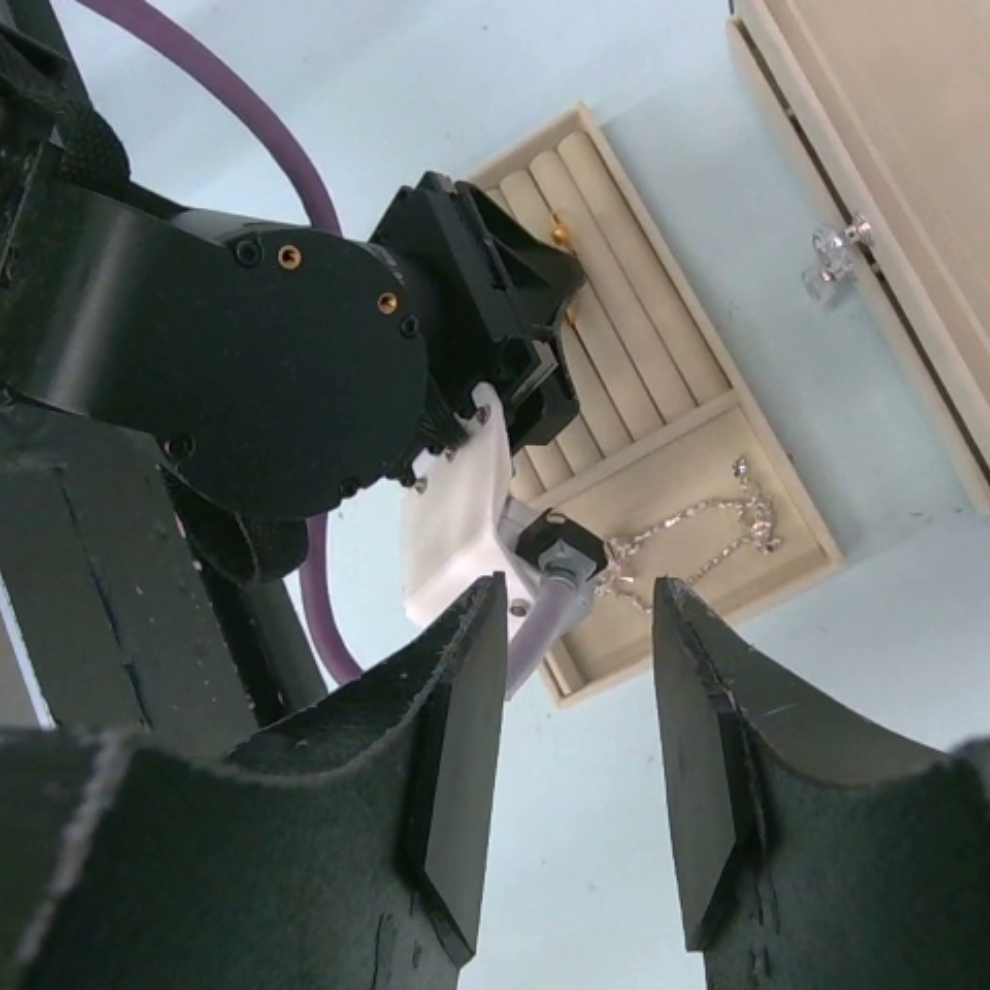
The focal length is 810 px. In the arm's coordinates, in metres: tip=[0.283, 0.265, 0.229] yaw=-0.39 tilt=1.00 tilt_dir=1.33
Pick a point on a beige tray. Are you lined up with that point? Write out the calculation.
Beige tray: at (654, 442)
Going straight down, the gripper lands at: (695, 582)
Error right in the picture ≈ -0.015 m
Error up in the picture ≈ 0.060 m
Picture right, in the arm's axes = (cos(yaw), sin(yaw)) = (cos(-0.39), sin(-0.39)) = (0.925, -0.380)
Picture up, in the arm's axes = (-sin(yaw), cos(yaw)) = (0.380, 0.925)
Move = error right × picture right + error up × picture up = -0.015 × (0.925, -0.380) + 0.060 × (0.380, 0.925) = (0.009, 0.061) m
Goal = tip + move = (0.283, 0.265) + (0.009, 0.061) = (0.292, 0.326) m
Length of the move = √(0.009² + 0.061²) = 0.062 m
Lined up (within 0.02 m)? 0.062 ≥ 0.02, so no
